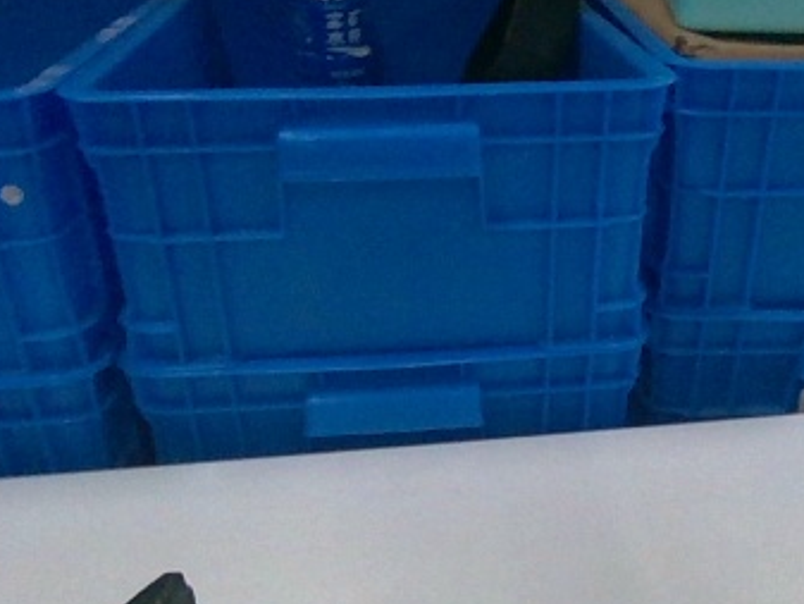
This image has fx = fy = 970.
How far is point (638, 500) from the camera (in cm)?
53.4
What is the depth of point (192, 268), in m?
0.53
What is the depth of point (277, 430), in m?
0.58
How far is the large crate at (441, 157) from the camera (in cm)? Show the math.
Actual span ≈ 29.1 cm
Endpoints: (102, 180), (654, 144)
Span in pixels = √((654 − 102)² + (180 − 144)²) = 553 px
Depth = focal length × actual span / span in pixels = 970 × 29.1 / 553 = 51.0 cm
